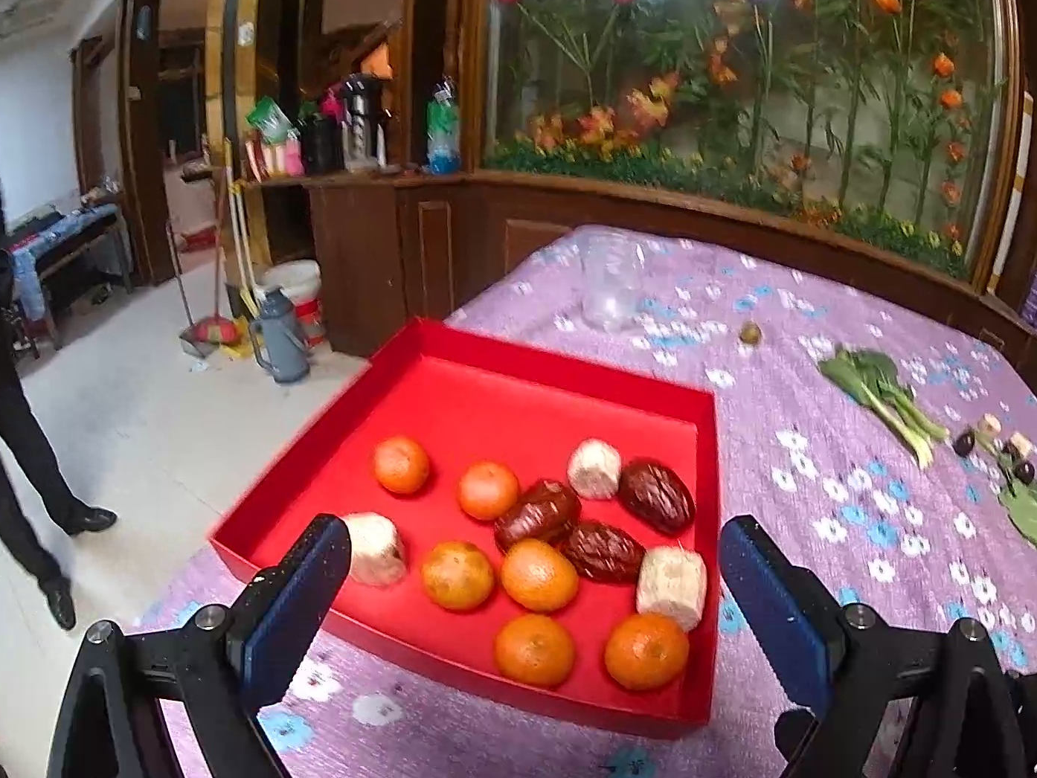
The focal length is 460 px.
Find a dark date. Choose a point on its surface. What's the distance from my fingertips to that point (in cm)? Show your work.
Where the fingertips would meet: at (534, 505), depth ≈ 13.1 cm
Dark date: at (655, 494), depth ≈ 24.5 cm
Ahead = object depth − fingertip depth = 24.5 − 13.1 = 11.4 cm
Right of the fingertips ≈ 6.7 cm
Down from the fingertips ≈ 2.6 cm
Distance = √(ahead² + right² + down²) = √(11.4² + 6.7² + 2.6²) = 13.5 cm
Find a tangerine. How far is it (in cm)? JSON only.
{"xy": [535, 648], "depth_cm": 16.3}
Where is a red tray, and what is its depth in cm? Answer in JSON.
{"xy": [472, 397], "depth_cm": 33.6}
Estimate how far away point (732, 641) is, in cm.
19.2
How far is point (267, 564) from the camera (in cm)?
20.1
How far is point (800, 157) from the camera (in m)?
1.111
